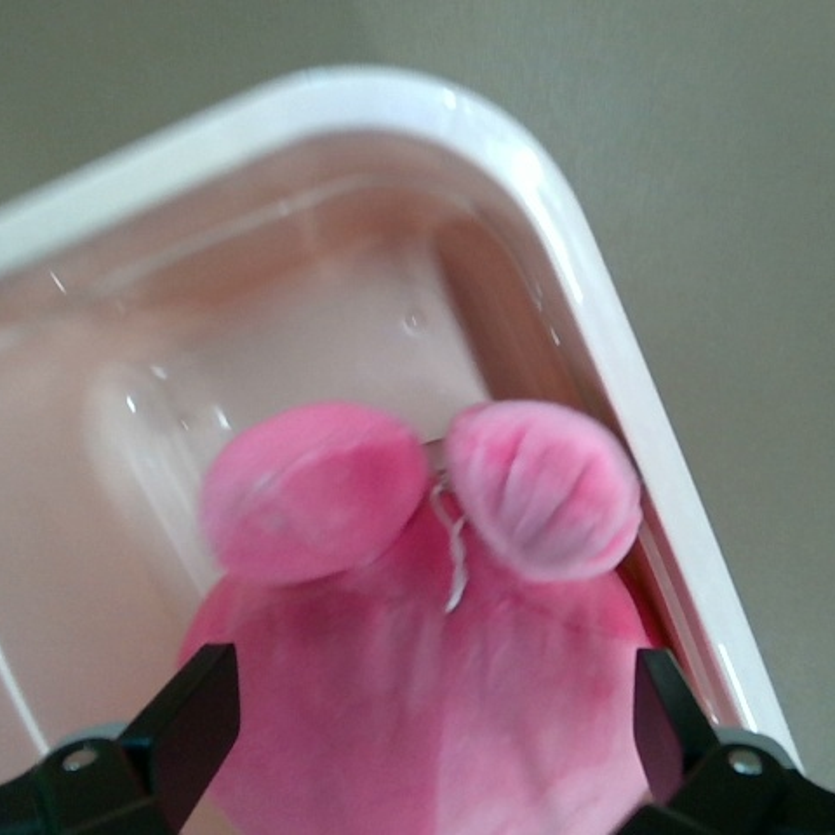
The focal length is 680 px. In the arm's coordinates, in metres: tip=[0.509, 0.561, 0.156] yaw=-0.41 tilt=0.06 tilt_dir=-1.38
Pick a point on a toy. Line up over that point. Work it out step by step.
Toy: at (434, 714)
Going straight down, the gripper lands at: (445, 619)
Offset right in the picture ~ -0.004 m
Offset up in the picture ~ -0.025 m
Picture right, in the arm's axes = (cos(yaw), sin(yaw)) = (cos(-0.41), sin(-0.41)) = (0.917, -0.399)
Picture up, in the arm's axes = (-sin(yaw), cos(yaw)) = (0.399, 0.917)
Move = offset right * picture right + offset up * picture up = -0.004 * (0.917, -0.399) + (-0.025) * (0.399, 0.917) = (-0.014, -0.021) m
Goal = tip + move = (0.509, 0.561) + (-0.014, -0.021) = (0.495, 0.540) m
Distance to move = sqrt((-0.014)**2 + (-0.021)**2) = 0.025 m
Lined up to begin with (within 0.02 m)? 0.025 >= 0.02, so no
